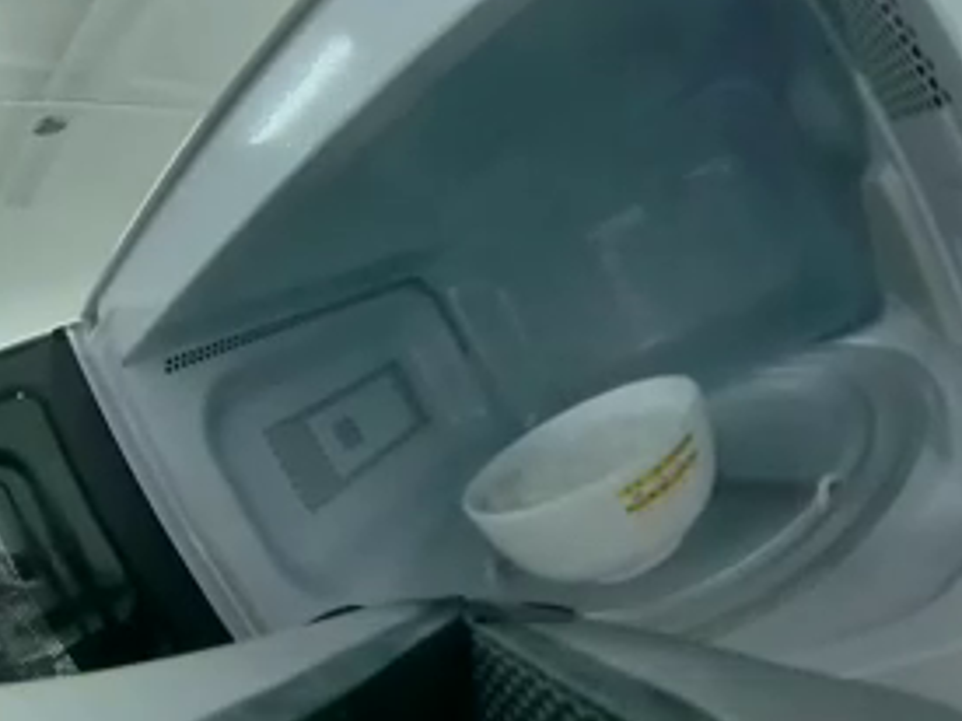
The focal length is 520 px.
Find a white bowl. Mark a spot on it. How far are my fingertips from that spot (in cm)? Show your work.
Where the fingertips would meet: pixel (433, 588), depth ≈ 10.7 cm
White bowl: pixel (603, 488), depth ≈ 14.8 cm
Ahead = object depth - fingertip depth = 14.8 - 10.7 = 4.1 cm
Right of the fingertips ≈ 4.7 cm
Down from the fingertips ≈ -1.0 cm
Straight-line distance = sqrt(ahead^2 + right^2 + down^2) = sqrt(4.1^2 + 4.7^2 + (-1.0)^2) = 6.3 cm
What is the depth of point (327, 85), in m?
0.12
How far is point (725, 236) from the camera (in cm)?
33.2
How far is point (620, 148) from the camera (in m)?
0.34
